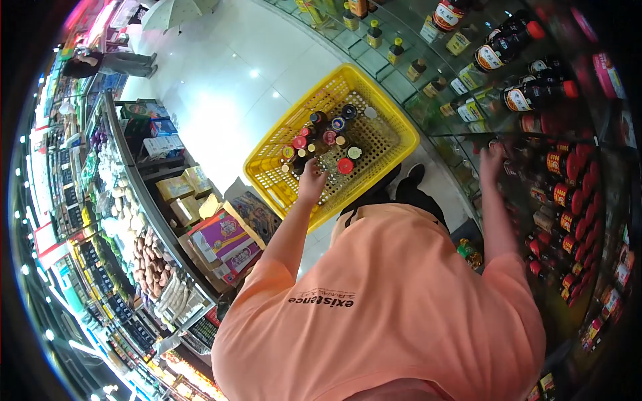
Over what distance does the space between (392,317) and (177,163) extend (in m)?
2.476

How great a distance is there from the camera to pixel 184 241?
1.186m

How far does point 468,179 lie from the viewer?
1160 mm

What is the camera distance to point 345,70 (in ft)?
1.967

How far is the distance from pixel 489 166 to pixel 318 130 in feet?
2.357

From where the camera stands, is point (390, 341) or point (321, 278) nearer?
point (390, 341)

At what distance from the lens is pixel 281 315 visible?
0.236 metres

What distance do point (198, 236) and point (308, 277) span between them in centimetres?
116.9

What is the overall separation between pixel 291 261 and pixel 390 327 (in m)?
0.334

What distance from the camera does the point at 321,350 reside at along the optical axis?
18.5 centimetres

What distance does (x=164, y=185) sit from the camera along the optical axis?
1.350 meters

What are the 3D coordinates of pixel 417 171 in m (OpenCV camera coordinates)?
(0.652, -0.238, 1.396)

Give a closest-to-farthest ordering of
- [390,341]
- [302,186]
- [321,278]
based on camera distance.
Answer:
[390,341], [321,278], [302,186]

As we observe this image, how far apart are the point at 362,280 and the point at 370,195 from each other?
722 mm

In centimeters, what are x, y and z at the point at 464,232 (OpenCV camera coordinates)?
(104.9, 22.1, 133.1)

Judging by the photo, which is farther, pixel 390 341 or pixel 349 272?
pixel 349 272

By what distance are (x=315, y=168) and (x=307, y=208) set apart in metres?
0.153

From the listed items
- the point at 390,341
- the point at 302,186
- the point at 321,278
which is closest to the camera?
the point at 390,341

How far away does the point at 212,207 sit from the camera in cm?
139.2

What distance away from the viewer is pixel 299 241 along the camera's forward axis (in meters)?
0.527

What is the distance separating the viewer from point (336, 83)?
0.663 metres

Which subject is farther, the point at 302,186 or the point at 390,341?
the point at 302,186

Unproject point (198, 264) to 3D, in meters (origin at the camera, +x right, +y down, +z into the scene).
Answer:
(-0.865, 0.403, 1.131)
